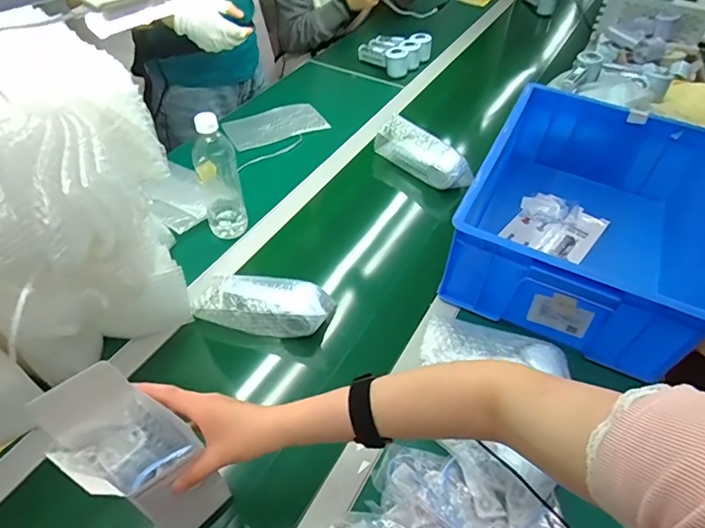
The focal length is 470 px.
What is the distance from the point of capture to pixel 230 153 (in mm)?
750

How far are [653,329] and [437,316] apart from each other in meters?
0.274

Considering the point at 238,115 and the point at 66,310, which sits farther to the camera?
the point at 238,115

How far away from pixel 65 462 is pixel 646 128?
0.963 m

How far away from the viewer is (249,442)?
43.3 cm

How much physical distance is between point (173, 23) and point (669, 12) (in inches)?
44.00

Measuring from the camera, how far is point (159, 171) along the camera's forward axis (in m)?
0.537

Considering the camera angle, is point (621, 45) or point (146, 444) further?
point (621, 45)

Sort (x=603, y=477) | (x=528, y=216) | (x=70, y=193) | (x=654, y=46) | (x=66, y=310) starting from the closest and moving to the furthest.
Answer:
(x=603, y=477) < (x=70, y=193) < (x=66, y=310) < (x=528, y=216) < (x=654, y=46)

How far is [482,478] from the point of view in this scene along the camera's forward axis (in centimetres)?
54.7

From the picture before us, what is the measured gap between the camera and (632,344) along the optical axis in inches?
24.98

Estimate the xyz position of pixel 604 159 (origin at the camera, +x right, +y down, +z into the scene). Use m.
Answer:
(0.490, -0.204, 0.923)

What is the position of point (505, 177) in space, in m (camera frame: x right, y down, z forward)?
(0.285, -0.160, 0.884)

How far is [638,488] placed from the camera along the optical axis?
23.7cm

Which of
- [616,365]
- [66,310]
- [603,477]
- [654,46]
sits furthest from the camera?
[654,46]

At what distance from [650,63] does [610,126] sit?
1.182 ft

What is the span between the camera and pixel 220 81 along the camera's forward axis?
1.064 metres

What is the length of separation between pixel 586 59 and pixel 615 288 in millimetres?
712

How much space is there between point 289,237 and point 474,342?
918mm

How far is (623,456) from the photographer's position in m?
0.246

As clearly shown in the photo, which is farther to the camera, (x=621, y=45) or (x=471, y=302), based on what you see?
(x=621, y=45)

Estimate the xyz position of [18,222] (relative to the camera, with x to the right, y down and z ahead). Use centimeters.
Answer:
(-26.7, -3.3, 37.9)

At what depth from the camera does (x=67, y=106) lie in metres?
0.440
